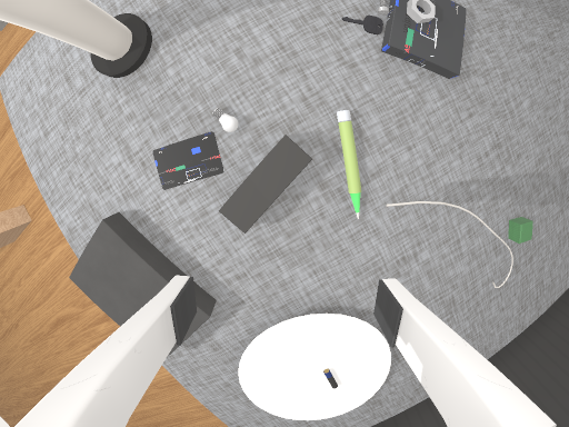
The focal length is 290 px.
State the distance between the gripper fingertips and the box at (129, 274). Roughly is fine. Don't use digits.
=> twenty-seven centimetres
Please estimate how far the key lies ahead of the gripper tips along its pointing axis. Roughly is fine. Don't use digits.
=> twenty-two centimetres
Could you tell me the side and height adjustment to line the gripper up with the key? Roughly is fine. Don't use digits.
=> right: eleven centimetres, up: twenty-five centimetres
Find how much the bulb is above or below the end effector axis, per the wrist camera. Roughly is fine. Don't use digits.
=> up: eleven centimetres
